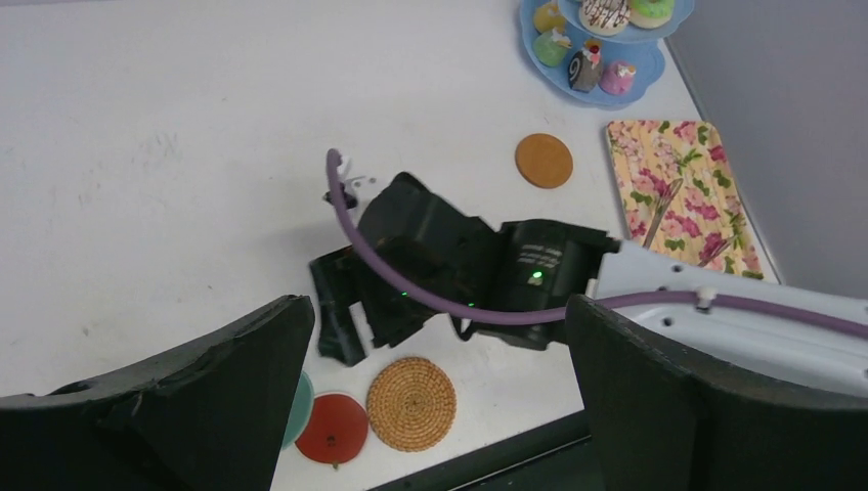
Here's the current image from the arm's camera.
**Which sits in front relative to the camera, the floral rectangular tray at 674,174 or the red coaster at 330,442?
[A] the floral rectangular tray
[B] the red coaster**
B

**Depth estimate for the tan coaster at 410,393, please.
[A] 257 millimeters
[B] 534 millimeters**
B

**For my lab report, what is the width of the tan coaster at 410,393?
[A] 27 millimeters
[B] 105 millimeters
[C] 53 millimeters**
B

